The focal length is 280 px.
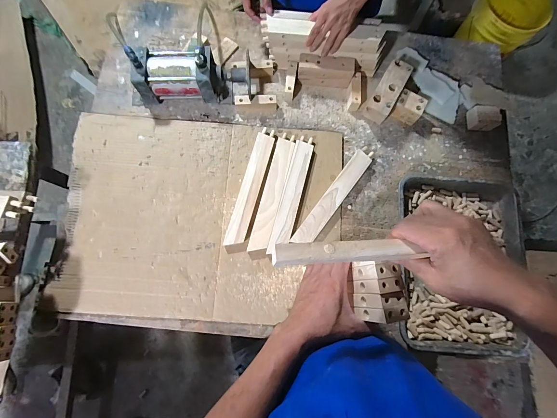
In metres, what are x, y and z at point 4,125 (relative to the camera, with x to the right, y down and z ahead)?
(-1.212, -0.369, 1.246)

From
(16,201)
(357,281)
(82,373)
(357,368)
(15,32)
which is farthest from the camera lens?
(15,32)

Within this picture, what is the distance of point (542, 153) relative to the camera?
153.7 centimetres

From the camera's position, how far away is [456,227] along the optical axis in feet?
0.95

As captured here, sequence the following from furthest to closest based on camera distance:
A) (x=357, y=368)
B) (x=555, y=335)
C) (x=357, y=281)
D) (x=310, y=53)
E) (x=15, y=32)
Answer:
(x=15, y=32), (x=310, y=53), (x=357, y=281), (x=357, y=368), (x=555, y=335)

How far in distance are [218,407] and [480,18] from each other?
178.7 cm

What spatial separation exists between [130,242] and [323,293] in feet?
1.55

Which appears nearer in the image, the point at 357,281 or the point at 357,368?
the point at 357,368

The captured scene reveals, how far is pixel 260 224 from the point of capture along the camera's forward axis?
2.180 ft

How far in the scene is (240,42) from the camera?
0.79 m

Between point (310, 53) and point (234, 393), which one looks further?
point (310, 53)

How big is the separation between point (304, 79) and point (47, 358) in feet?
5.33

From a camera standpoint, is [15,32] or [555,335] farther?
[15,32]

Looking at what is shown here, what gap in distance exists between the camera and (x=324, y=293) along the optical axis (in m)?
0.42

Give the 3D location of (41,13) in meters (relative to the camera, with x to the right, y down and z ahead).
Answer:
(-1.282, -1.058, 1.527)

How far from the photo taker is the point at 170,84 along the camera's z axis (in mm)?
670

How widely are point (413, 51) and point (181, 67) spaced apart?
0.62 metres

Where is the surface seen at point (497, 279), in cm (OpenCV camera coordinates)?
(21.4, 6.8, 27.5)

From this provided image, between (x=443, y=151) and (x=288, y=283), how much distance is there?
0.53 m

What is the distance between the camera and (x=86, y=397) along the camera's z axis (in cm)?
117.7

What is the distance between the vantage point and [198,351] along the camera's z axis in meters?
1.27

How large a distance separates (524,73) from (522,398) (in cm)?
174.9

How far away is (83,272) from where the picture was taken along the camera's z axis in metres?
0.63
